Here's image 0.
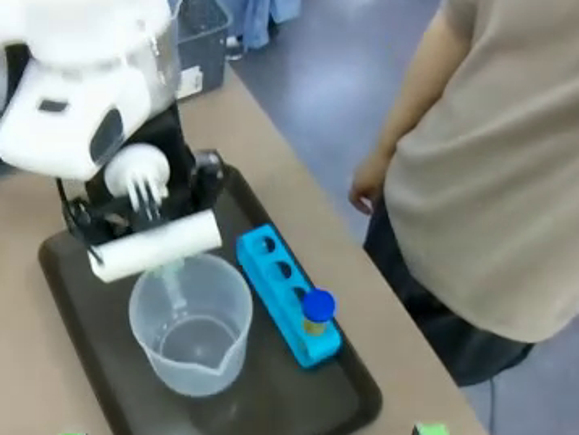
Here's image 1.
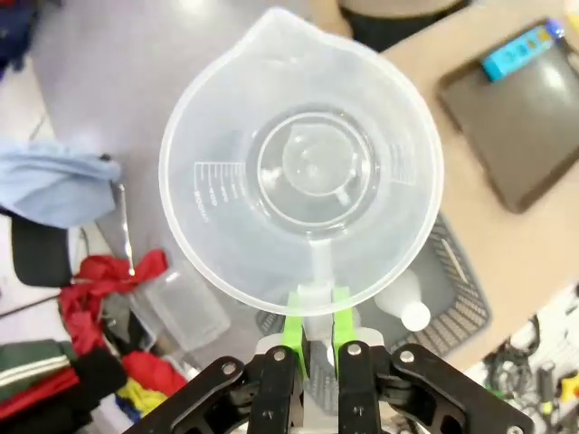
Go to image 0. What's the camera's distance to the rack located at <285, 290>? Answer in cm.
65.8 cm
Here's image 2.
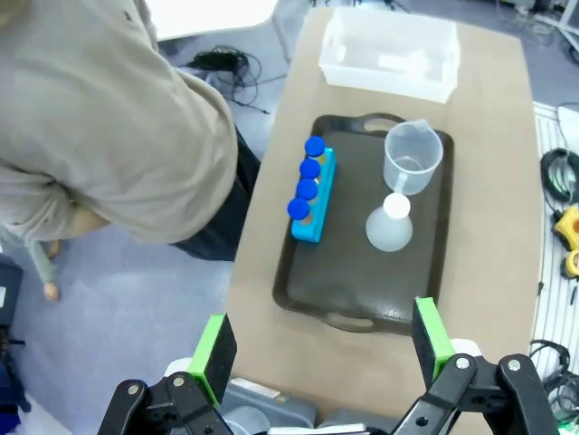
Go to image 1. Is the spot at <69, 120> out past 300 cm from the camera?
no
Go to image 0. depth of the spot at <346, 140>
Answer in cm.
205.1 cm
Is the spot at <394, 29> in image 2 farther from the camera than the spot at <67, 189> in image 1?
no
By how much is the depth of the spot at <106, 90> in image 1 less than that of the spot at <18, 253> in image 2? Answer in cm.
50.8 cm
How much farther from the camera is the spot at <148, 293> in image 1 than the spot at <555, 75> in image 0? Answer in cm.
99.3 cm
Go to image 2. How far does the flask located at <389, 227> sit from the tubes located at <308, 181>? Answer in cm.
14.6 cm
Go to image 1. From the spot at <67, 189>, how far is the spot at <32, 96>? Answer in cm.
118.8 cm
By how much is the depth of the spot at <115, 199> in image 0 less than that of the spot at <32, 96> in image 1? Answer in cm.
123.9 cm
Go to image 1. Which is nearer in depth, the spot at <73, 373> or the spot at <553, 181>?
the spot at <553, 181>
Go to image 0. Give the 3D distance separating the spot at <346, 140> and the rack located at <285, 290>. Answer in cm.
145.3 cm
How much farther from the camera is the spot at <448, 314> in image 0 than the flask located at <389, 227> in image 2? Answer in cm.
32.1 cm
